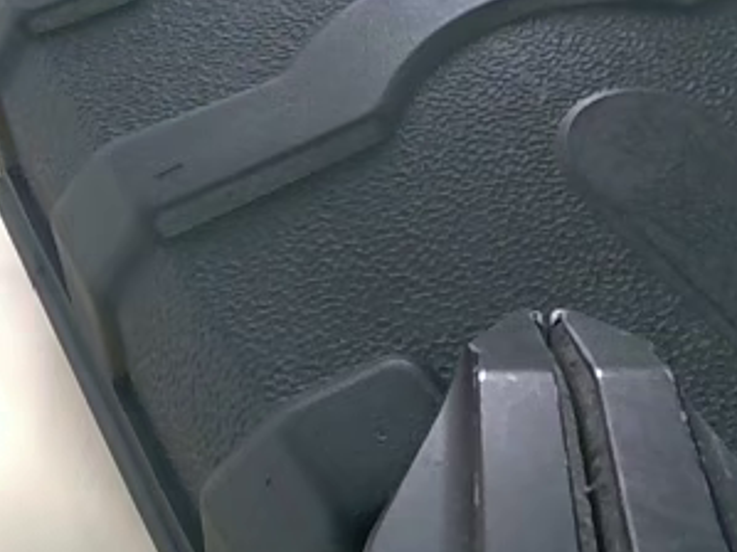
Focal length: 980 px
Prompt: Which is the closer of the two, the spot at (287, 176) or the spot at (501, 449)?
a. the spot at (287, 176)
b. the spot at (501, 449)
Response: b

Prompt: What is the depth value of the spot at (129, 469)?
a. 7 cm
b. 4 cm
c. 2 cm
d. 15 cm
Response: d

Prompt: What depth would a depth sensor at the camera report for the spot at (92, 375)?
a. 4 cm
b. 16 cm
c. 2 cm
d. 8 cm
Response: b

